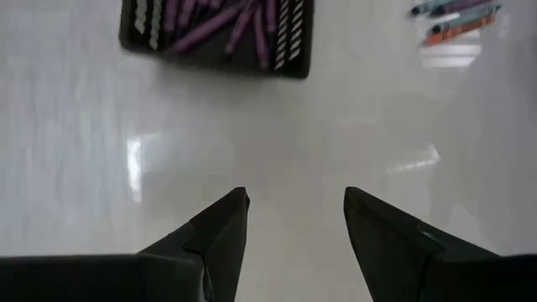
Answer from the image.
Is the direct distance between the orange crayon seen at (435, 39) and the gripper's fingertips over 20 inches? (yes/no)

No

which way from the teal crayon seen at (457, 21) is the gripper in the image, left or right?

Left

